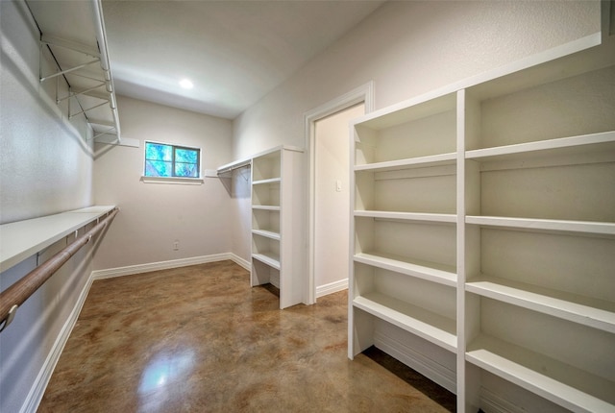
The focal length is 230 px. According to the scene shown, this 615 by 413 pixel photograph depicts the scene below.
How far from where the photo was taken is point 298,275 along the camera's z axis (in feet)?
9.00

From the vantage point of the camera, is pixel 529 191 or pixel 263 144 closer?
pixel 529 191

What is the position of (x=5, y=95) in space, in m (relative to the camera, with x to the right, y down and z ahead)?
(-1.51, -0.55, 1.15)

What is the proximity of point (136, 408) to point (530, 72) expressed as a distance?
2730 mm

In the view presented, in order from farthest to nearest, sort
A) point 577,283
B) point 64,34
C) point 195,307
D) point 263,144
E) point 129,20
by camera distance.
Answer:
1. point 263,144
2. point 195,307
3. point 129,20
4. point 64,34
5. point 577,283

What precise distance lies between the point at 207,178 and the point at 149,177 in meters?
0.93

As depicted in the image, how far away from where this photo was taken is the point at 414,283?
167 centimetres

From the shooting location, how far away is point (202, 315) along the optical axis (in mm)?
2453

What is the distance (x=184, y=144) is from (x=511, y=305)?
484 cm

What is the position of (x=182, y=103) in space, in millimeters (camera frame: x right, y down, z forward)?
(-2133, -1757, 3902)

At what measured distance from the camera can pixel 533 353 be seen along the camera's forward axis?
45.3 inches

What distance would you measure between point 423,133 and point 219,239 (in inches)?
163

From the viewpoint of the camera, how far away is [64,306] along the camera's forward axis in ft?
6.65

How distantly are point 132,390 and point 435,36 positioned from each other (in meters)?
3.10

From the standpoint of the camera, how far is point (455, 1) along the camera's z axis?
4.83ft

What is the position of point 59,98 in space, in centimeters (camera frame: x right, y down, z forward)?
(-211, -92, 195)

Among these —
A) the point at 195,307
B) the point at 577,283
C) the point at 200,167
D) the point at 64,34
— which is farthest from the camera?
the point at 200,167

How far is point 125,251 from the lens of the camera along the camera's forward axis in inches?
148

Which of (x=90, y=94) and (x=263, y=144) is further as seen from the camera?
(x=263, y=144)

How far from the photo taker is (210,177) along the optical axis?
4.54 metres

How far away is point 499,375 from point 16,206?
2.63 m

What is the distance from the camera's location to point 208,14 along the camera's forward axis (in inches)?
79.4

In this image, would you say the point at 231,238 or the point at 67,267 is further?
the point at 231,238
